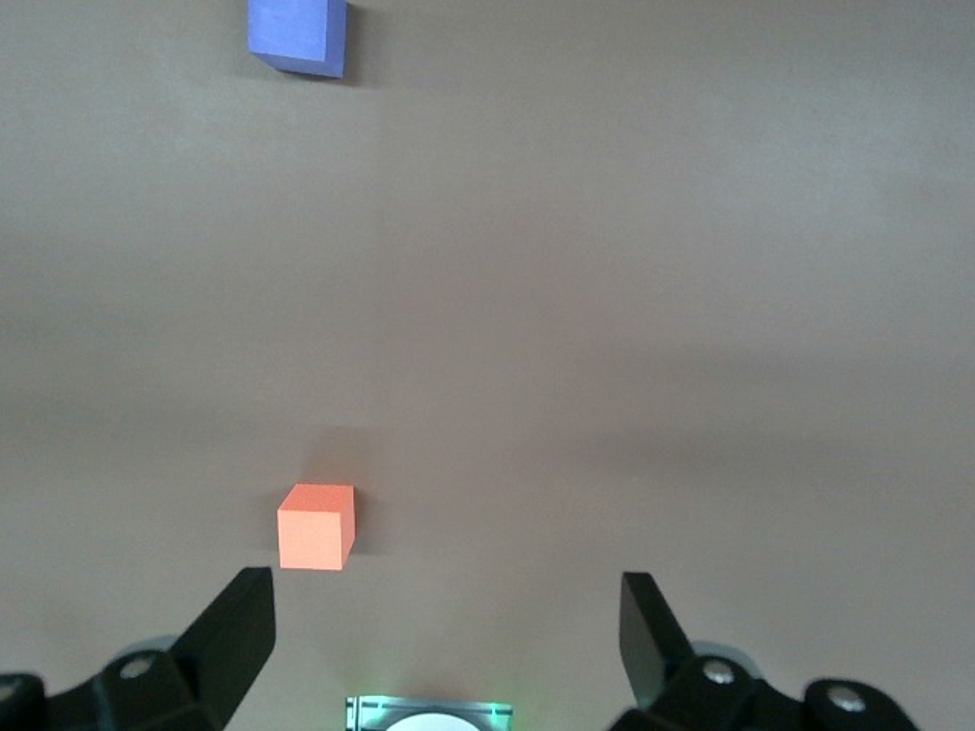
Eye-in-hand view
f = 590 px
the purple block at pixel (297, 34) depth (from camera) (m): 0.45
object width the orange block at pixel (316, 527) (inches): 3
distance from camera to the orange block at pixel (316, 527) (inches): 22
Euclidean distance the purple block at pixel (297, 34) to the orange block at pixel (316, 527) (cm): 42
